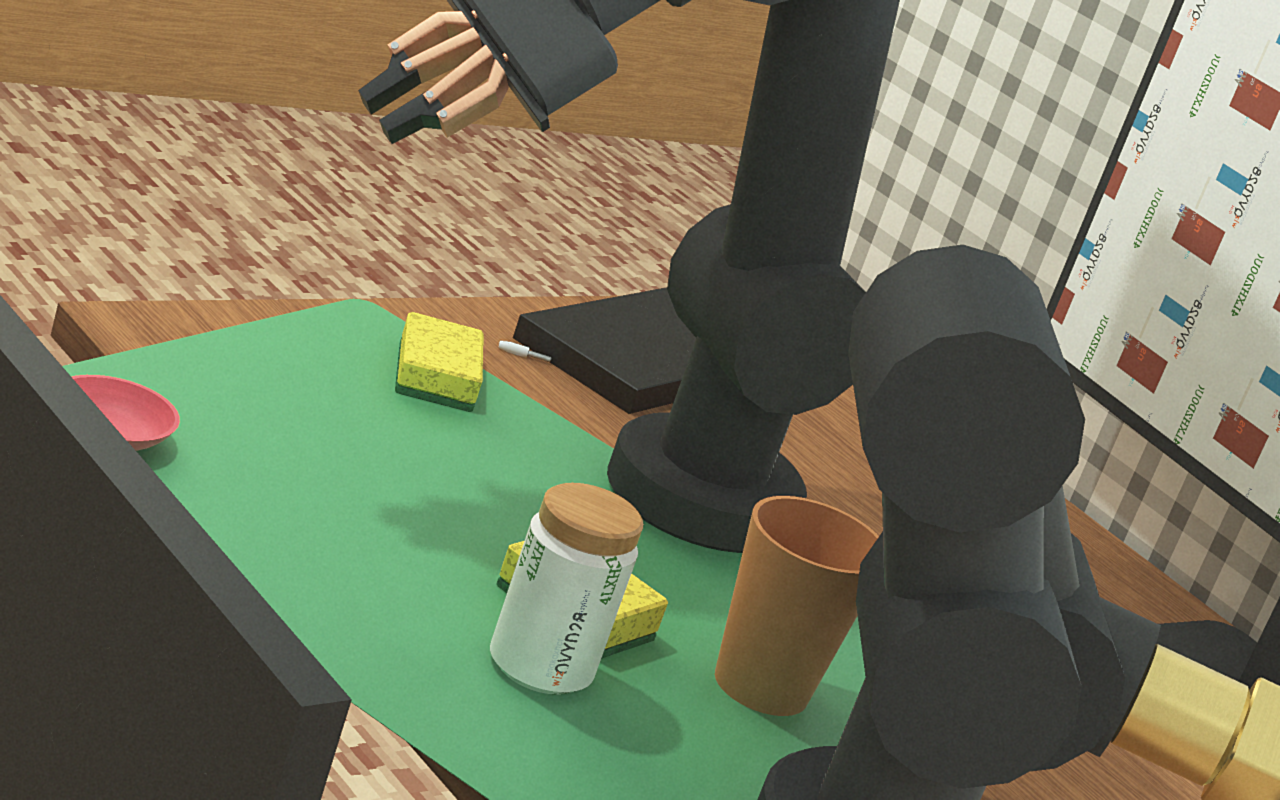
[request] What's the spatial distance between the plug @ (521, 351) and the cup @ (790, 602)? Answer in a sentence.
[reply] The segment joining the plug @ (521, 351) and the cup @ (790, 602) has a length of 0.45 m.
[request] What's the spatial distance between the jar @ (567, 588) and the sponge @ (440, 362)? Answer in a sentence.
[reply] The segment joining the jar @ (567, 588) and the sponge @ (440, 362) has a length of 0.37 m.
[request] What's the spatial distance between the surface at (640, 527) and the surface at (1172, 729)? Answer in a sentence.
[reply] The segment joining the surface at (640, 527) and the surface at (1172, 729) has a length of 0.31 m.
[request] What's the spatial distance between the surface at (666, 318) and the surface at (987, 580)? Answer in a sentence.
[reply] The segment joining the surface at (666, 318) and the surface at (987, 580) has a length of 0.72 m.
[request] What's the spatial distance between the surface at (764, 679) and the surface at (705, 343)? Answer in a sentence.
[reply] The segment joining the surface at (764, 679) and the surface at (705, 343) has a length of 0.27 m.
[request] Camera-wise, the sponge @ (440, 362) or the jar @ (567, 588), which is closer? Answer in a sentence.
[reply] Of the sponge @ (440, 362) and the jar @ (567, 588), the lower depth value goes to the jar.
